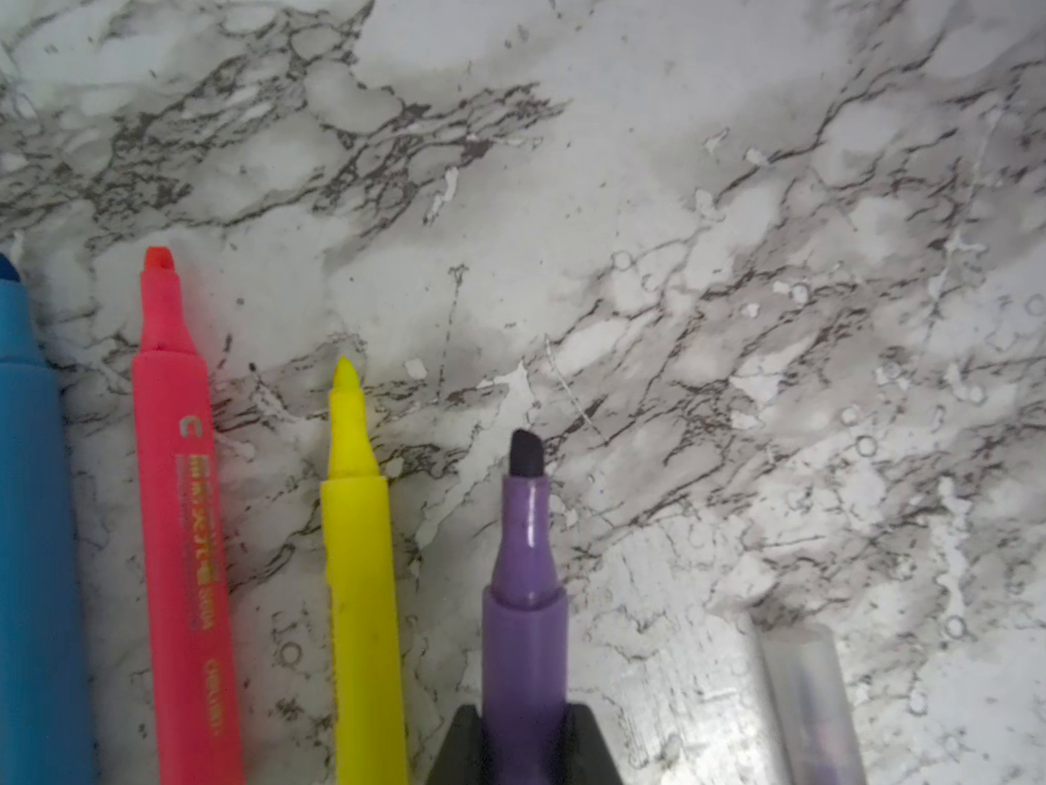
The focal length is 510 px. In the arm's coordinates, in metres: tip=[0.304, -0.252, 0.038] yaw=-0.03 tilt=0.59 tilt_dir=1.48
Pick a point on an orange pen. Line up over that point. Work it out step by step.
Orange pen: pixel (200, 756)
Where the gripper would land: (517, 727)
Gap right in the image ≈ -0.066 m
Gap up in the image ≈ -0.011 m
Image right, in the arm's axes = (cos(yaw), sin(yaw)) = (cos(-0.03), sin(-0.03)) = (1.000, -0.030)
Image up, in the arm's axes = (-sin(yaw), cos(yaw)) = (0.030, 1.000)
Move = gap right × image right + gap up × image up = -0.066 × (1.000, -0.030) + (-0.011) × (0.030, 1.000) = (-0.066, -0.009) m
Goal = tip + move = (0.304, -0.252) + (-0.066, -0.009) = (0.238, -0.261) m
Length of the move = √((-0.066)² + (-0.009)²) = 0.067 m
Already lined up (within 0.02 m)? 0.067 ≥ 0.02, so no
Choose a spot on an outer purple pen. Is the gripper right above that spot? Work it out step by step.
Outer purple pen: pixel (815, 713)
Where the gripper would land: (517, 727)
Gap right in the image ≈ 0.072 m
Gap up in the image ≈ -0.008 m, ignoring height (the point only appears above the landing spot because of the viewpoint)
Image right, in the arm's axes = (cos(yaw), sin(yaw)) = (cos(-0.03), sin(-0.03)) = (1.000, -0.030)
Image up, in the arm's axes = (-sin(yaw), cos(yaw)) = (0.030, 1.000)
Move = gap right × image right + gap up × image up = 0.072 × (1.000, -0.030) + (-0.008) × (0.030, 1.000) = (0.072, -0.010) m
Goal = tip + move = (0.304, -0.252) + (0.072, -0.010) = (0.376, -0.262) m
Length of the move = √(0.072² + (-0.010)²) = 0.073 m
Lined up (within 0.02 m)? 0.073 ≥ 0.02, so no
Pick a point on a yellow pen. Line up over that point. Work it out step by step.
Yellow pen: pixel (354, 490)
Where the gripper would land: (517, 727)
Gap right in the image ≈ -0.035 m
Gap up in the image ≈ 0.042 m
Image right, in the arm's axes = (cos(yaw), sin(yaw)) = (cos(-0.03), sin(-0.03)) = (1.000, -0.030)
Image up, in the arm's axes = (-sin(yaw), cos(yaw)) = (0.030, 1.000)
Move = gap right × image right + gap up × image up = -0.035 × (1.000, -0.030) + 0.042 × (0.030, 1.000) = (-0.034, 0.043) m
Goal = tip + move = (0.304, -0.252) + (-0.034, 0.043) = (0.270, -0.209) m
Length of the move = √((-0.034)² + 0.043²) = 0.055 m
Already lined up (within 0.02 m)? 0.055 ≥ 0.02, so no
